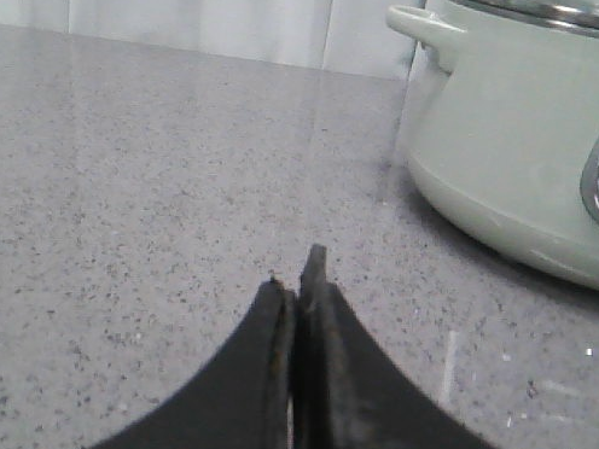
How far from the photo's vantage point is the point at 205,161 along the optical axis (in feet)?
1.382

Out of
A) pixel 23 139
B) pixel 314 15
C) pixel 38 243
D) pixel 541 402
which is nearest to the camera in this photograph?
pixel 541 402

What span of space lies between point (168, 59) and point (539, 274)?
0.509 metres

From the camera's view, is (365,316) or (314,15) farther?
(314,15)

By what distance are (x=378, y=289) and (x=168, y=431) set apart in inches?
9.35

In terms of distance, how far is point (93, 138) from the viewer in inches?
17.06

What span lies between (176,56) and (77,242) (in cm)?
47.0

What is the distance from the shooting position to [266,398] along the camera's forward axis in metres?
0.078

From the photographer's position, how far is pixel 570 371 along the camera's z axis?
260 mm

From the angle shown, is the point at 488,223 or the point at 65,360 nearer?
the point at 65,360

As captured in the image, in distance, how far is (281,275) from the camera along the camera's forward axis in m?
0.297

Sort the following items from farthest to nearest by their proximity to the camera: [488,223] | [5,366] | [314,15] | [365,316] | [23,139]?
[314,15], [23,139], [488,223], [365,316], [5,366]

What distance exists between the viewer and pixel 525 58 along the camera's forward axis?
28.8cm

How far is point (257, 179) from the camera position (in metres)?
0.404

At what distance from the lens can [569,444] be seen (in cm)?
22.1

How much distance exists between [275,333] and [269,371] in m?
0.015

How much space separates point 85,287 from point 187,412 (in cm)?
21.1

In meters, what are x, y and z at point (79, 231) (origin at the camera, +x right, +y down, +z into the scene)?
(-0.114, 0.003, 0.310)

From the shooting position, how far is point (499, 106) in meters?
0.303

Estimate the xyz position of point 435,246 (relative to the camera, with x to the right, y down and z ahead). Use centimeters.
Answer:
(8.0, 1.3, 34.8)

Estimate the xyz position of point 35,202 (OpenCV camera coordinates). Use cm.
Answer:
(-14.7, -1.3, 33.3)

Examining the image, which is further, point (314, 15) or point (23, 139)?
point (314, 15)

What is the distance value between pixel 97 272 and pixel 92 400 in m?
0.082
